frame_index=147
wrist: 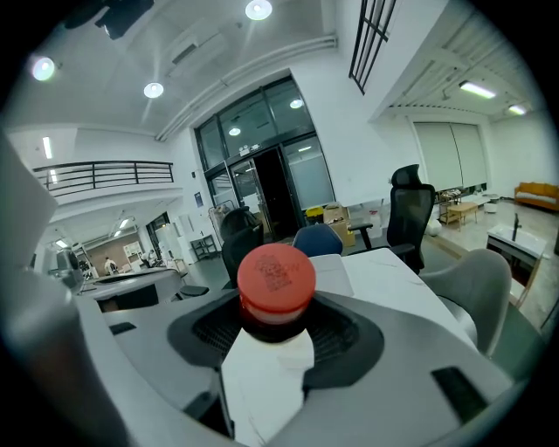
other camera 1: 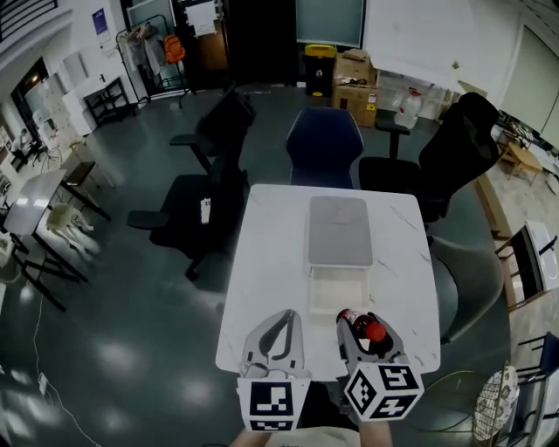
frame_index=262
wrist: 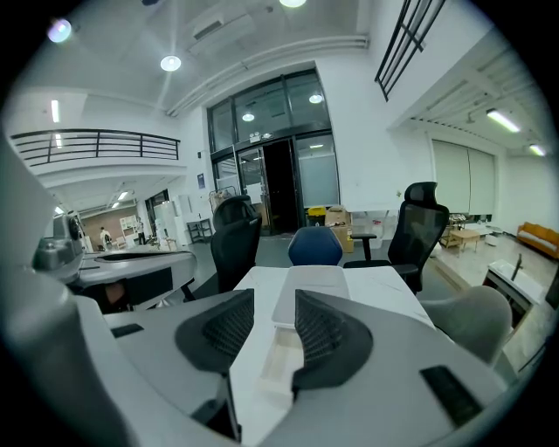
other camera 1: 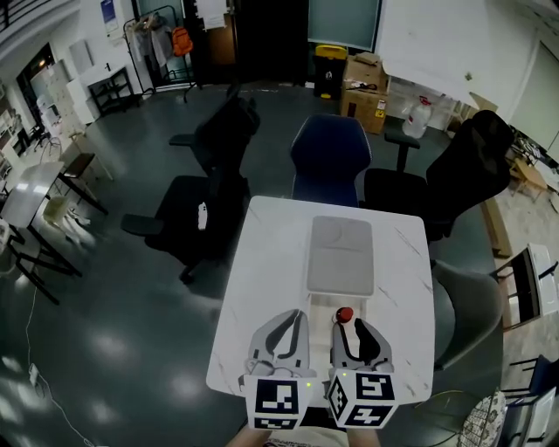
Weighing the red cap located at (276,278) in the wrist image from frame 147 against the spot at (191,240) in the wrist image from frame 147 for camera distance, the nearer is the red cap located at (276,278) in the wrist image from frame 147.
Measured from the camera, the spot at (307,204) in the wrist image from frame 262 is 3.2 m away.
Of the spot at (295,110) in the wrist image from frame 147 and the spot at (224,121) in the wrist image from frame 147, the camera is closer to the spot at (295,110) in the wrist image from frame 147.
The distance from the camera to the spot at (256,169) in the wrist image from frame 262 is 3.3 m.
